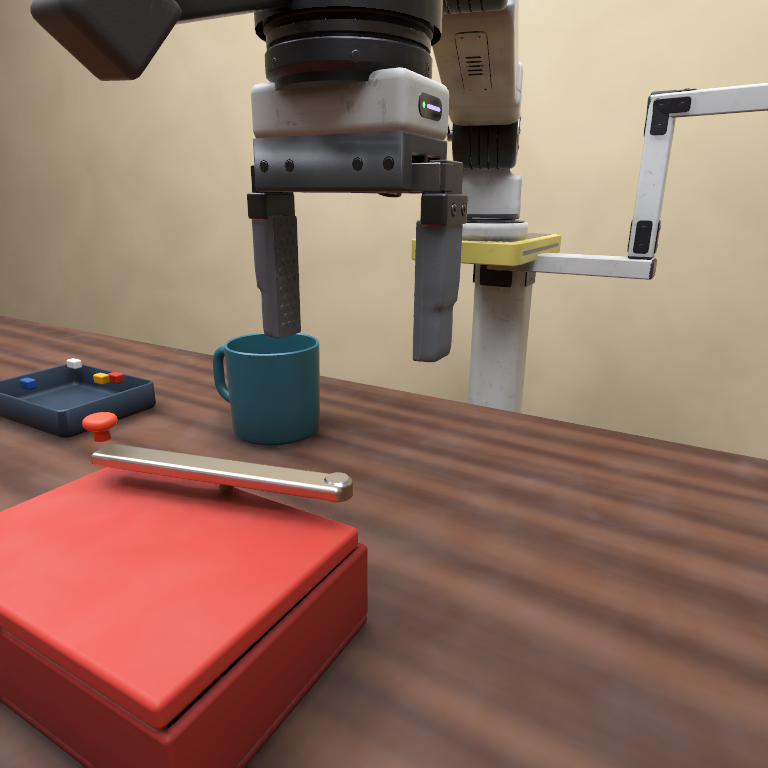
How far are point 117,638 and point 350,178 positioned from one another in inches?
7.63

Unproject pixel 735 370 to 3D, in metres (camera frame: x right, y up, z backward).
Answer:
(0.705, 0.027, -1.118)

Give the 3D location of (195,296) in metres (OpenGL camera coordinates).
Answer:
(-0.617, 0.287, -1.824)

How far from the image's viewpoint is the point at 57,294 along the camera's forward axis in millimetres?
2206

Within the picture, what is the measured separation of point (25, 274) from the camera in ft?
7.479

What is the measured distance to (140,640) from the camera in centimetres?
21.0

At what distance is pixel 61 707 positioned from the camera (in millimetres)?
220

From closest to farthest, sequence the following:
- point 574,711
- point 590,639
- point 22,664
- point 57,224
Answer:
1. point 22,664
2. point 574,711
3. point 590,639
4. point 57,224

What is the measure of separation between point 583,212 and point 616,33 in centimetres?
32.8

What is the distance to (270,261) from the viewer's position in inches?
9.81

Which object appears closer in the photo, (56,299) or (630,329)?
(630,329)

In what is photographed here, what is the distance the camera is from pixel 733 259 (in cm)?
106.9

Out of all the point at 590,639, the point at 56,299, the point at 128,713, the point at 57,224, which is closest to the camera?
the point at 128,713

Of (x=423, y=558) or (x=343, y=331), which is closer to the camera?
(x=423, y=558)

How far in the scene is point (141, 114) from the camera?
1726 millimetres

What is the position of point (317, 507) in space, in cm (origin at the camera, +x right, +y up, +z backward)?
(-5.0, -9.3, -42.1)

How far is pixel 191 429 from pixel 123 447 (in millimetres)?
239

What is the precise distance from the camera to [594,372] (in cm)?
125.6

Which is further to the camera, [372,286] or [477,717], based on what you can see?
[372,286]

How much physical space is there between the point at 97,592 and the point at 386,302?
1282 mm

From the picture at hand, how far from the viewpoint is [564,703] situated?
258 mm

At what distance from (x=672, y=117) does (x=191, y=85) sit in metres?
1.383

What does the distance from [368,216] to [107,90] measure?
103.4cm
